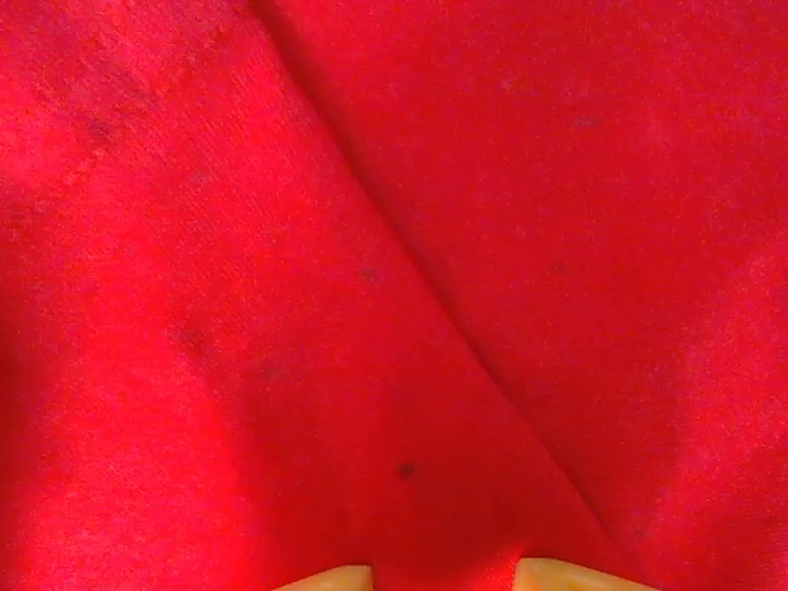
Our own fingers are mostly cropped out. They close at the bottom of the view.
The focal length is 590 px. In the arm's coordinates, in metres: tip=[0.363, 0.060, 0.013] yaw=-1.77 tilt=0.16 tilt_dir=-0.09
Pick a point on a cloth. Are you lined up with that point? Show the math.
Cloth: pixel (437, 291)
Going straight down, the gripper lands at: (448, 588)
Gap right in the image: about -0.001 m
Gap up in the image: about 0.047 m
Image right, in the arm's axes = (cos(yaw), sin(yaw)) = (cos(-1.77), sin(-1.77)) = (-0.198, -0.980)
Image up, in the arm's axes = (-sin(yaw), cos(yaw)) = (0.980, -0.198)
Move = gap right * image right + gap up * image up = -0.001 * (-0.198, -0.980) + 0.047 * (0.980, -0.198) = (0.046, -0.008) m
Goal = tip + move = (0.363, 0.060) + (0.046, -0.008) = (0.409, 0.052) m
Length of the move = sqrt(0.046^2 + (-0.008)^2) = 0.047 m
Lined up (within 0.02 m)? 0.047 >= 0.02, so no
